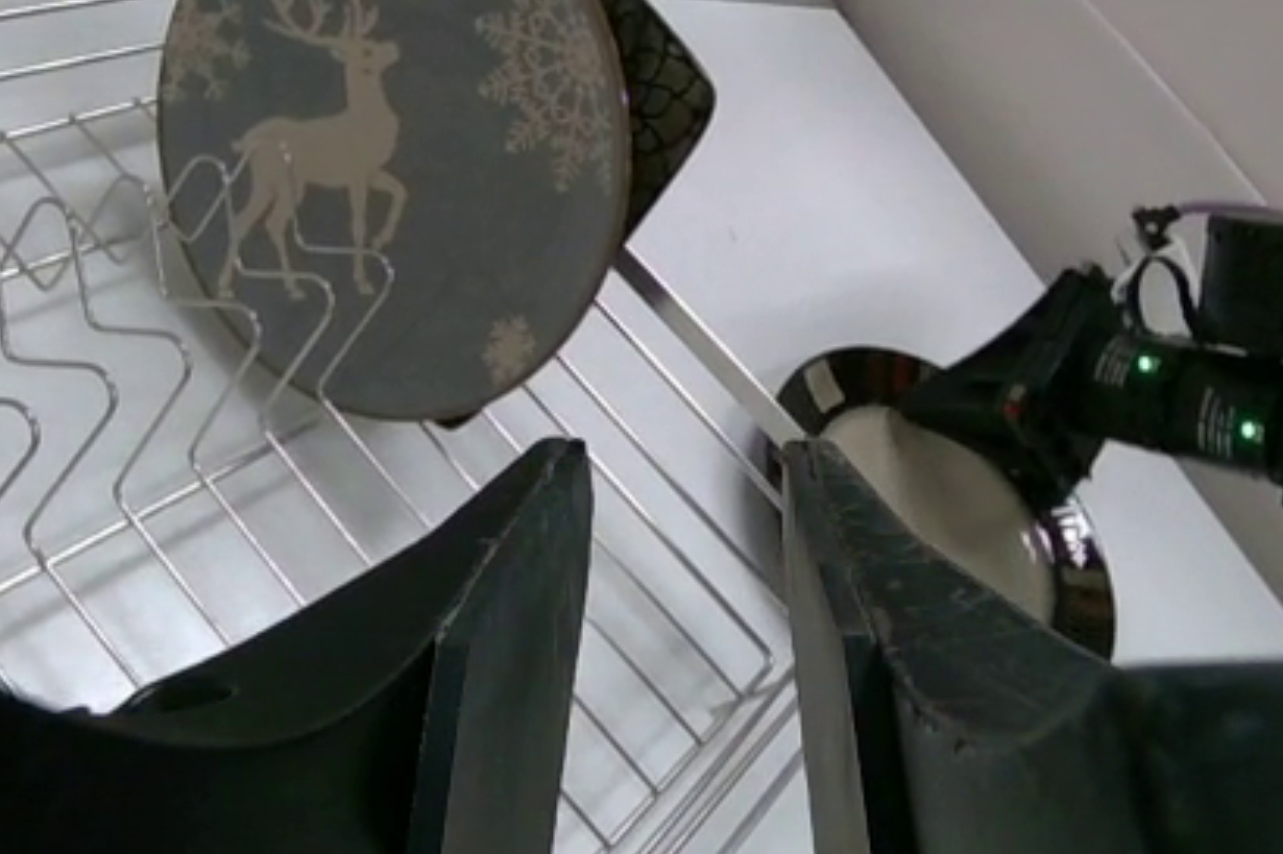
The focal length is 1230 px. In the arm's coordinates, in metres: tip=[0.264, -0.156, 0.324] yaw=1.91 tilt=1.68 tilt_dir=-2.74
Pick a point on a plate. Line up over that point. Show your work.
Plate: pixel (389, 86)
Spot straight below the gripper: below the picture
Gap right in the picture ≈ -0.038 m
Gap up in the picture ≈ 0.292 m
Picture right, in the arm's axes = (cos(yaw), sin(yaw)) = (cos(1.91), sin(1.91)) = (-0.333, 0.943)
Picture up, in the arm's axes = (-sin(yaw), cos(yaw)) = (-0.943, -0.333)
Move = gap right × picture right + gap up × picture up = -0.038 × (-0.333, 0.943) + 0.292 × (-0.943, -0.333) = (-0.263, -0.133) m
Goal = tip + move = (0.264, -0.156) + (-0.263, -0.133) = (0.001, -0.289) m
Length of the move = √((-0.263)² + (-0.133)²) = 0.295 m
Lined up to begin with (within 0.02 m)? 0.295 ≥ 0.02, so no
